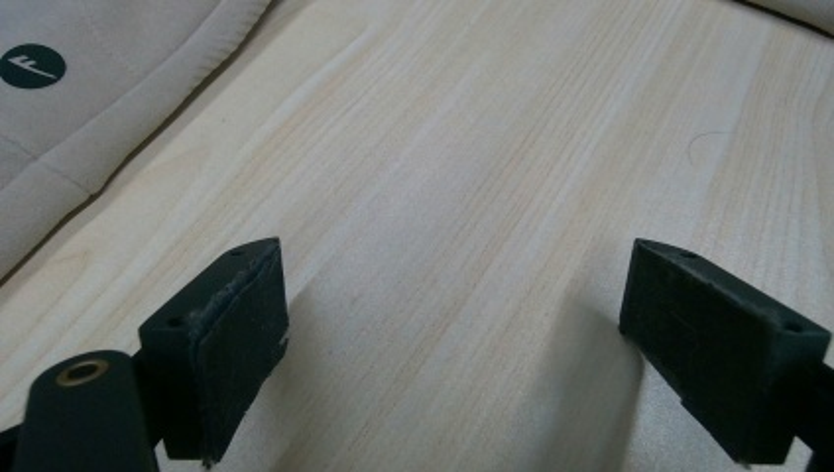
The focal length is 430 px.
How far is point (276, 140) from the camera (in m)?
0.132
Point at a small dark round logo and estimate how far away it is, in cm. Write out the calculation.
Location: (32, 65)
Opposite edges: (33, 44), (33, 87)
Size in pixels = 87 - 44 = 43 px
Real size ≈ 1.2 cm
Depth = focal length × real size / size in pixels = 430 × 1.2 / 43 = 12.0 cm
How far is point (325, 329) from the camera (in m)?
0.105
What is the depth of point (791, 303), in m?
0.108
